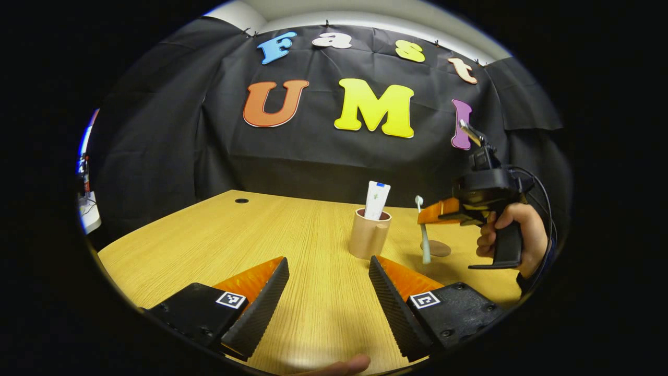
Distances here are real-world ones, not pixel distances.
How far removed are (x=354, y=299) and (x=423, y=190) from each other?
0.660 metres

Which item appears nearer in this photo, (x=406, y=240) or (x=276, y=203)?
(x=406, y=240)

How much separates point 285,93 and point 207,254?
74.1 centimetres

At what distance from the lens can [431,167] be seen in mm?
653

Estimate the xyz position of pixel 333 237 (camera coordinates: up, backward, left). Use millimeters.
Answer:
(-126, -391, -6)

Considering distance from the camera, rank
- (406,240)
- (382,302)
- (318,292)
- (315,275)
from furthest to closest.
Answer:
(406,240) → (315,275) → (318,292) → (382,302)

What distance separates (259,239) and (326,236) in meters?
0.160

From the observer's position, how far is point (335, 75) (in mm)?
585

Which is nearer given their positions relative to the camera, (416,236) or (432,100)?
(416,236)

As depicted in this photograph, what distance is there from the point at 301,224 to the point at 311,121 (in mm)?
467

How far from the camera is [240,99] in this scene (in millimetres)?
589

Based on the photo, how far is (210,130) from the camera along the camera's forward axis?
584 millimetres

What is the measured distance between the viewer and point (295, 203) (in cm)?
62.9

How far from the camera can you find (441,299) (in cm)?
5.8

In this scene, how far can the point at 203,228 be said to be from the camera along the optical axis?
1.017ft

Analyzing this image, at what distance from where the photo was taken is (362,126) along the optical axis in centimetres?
62.7

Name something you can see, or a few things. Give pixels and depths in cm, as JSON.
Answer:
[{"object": "light wooden desktop", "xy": [219, 235], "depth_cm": 30.5}, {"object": "tan cylindrical cup", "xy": [369, 234], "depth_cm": 29.1}]

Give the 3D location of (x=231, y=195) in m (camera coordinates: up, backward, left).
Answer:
(-0.014, -0.614, 0.422)
